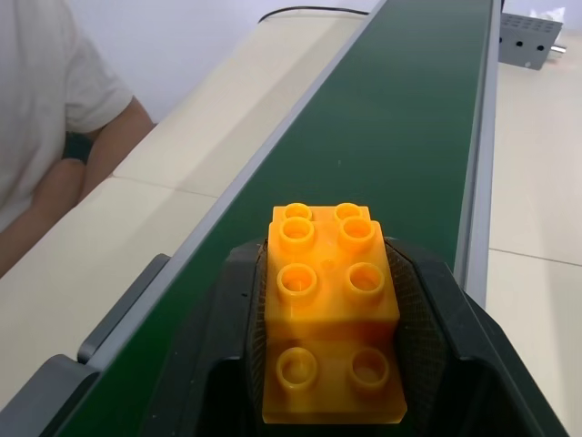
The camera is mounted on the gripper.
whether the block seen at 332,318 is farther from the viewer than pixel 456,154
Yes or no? no
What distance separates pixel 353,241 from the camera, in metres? 0.088 m, roughly.
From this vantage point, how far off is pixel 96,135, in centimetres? About 53.9 cm from the camera.
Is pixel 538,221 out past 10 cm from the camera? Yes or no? yes
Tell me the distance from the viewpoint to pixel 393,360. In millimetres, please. It's about 78 mm away.
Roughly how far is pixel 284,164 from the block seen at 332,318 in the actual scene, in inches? I get 3.1 in.
